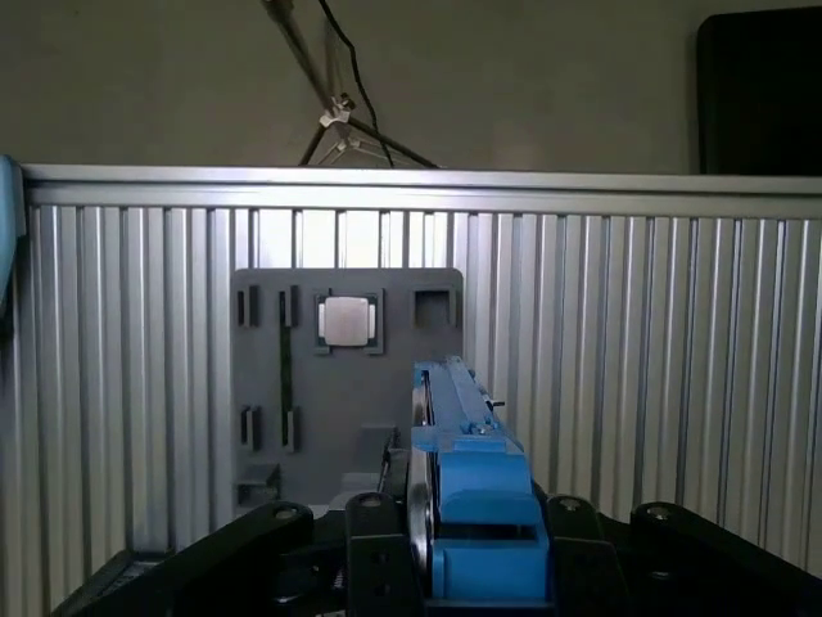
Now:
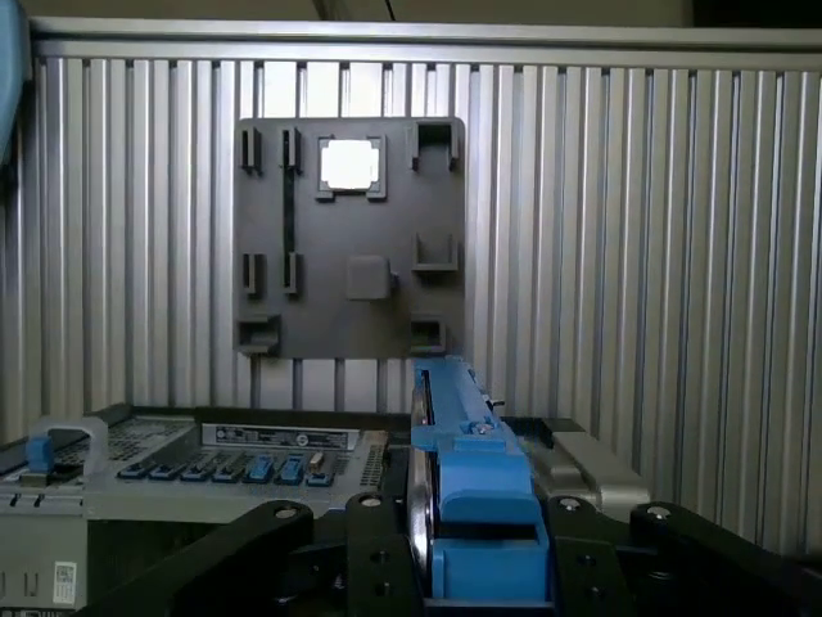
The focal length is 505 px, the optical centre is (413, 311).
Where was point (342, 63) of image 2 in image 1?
[338, 210]
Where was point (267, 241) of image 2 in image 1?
[265, 396]
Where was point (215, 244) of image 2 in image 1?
[212, 392]
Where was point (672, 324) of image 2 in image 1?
[668, 470]
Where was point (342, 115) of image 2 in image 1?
[339, 264]
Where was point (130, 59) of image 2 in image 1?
[124, 207]
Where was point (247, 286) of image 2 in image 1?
[245, 442]
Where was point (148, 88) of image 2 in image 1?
[142, 235]
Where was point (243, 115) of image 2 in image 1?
[238, 264]
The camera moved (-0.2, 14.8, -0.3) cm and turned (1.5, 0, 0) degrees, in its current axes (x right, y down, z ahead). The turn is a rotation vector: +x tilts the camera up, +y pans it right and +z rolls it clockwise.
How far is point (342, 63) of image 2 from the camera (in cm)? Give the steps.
Match in image 1: (338, 210)
Lens distortion: small
With the camera's turn undone = (338, 210) rotated by (-1.5, 0, 0) degrees = (338, 224)
Shift in y = 224 - 63 = 161 px
Pixels from centre = 224 - 311 = -87 px
Depth = (focal length · move down - pixels from centre · move ahead) / shift = (505 · 14.8 - (-87) · (-0.3)) / 161 = (7474 - 26.1) / 161 = 7447.9 / 161 = 46.3 cm
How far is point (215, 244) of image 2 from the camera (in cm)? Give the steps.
Match in image 1: (212, 392)
Lens distortion: small
With the camera's turn undone = (212, 392) rotated by (-1.5, 0, 0) degrees = (211, 406)
Shift in y = 406 - 244 = 162 px
Pixels from centre = 406 - 311 = 95 px
Depth = (focal length · move down - pixels from centre · move ahead) / shift = (505 · 14.8 - 95 · (-0.3)) / 162 = (7474 - (-28.5)) / 162 = 7502.5 / 162 = 46.3 cm
